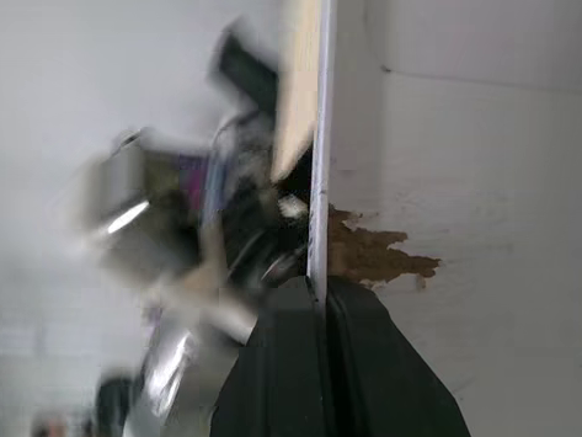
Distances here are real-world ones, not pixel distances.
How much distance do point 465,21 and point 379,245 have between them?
0.068 m

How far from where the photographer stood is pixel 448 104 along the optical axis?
0.123 meters

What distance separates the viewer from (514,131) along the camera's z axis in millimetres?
125

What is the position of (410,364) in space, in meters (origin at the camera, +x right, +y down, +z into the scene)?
(0.017, 0.021, 0.069)

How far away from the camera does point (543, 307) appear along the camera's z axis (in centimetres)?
11.5

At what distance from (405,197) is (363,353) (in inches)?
2.15

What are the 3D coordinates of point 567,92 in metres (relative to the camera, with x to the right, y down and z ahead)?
(0.073, -0.033, 0.132)

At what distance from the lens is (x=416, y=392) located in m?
0.065

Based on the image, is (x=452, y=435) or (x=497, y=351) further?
(x=497, y=351)

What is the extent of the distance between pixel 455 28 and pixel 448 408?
10.2 cm

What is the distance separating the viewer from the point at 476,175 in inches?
4.72

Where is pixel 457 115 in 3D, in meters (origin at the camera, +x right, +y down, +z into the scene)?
(0.041, -0.025, 0.123)

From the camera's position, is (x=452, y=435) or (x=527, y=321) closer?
(x=452, y=435)

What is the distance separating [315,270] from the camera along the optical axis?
3.58 inches

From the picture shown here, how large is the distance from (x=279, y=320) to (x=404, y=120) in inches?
2.56

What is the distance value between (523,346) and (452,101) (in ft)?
0.201

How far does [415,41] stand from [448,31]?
0.036 feet

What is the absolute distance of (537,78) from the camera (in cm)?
13.1

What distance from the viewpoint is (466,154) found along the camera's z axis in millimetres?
121

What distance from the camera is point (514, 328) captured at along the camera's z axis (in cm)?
11.3

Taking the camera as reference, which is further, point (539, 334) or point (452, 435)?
point (539, 334)
